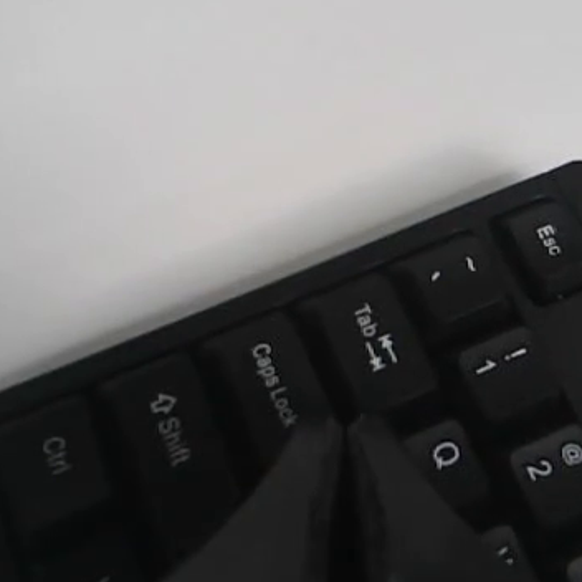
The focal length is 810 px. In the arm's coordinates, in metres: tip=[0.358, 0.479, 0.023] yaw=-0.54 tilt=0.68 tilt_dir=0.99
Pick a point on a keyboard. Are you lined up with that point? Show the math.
Keyboard: at (519, 333)
Going straight down, the gripper lands at: (332, 528)
Error right in the picture ≈ 0.032 m
Error up in the picture ≈ 0.033 m
Picture right, in the arm's axes = (cos(yaw), sin(yaw)) = (cos(-0.54), sin(-0.54)) = (0.858, -0.514)
Picture up, in the arm's axes = (-sin(yaw), cos(yaw)) = (0.514, 0.858)
Move = error right × picture right + error up × picture up = 0.032 × (0.858, -0.514) + 0.033 × (0.514, 0.858) = (0.044, 0.012) m
Target = tip + move = (0.358, 0.479) + (0.044, 0.012) = (0.402, 0.491) m
Length of the move = √(0.044² + 0.012²) = 0.046 m
Lined up (within 0.02 m)? 0.046 ≥ 0.02, so no
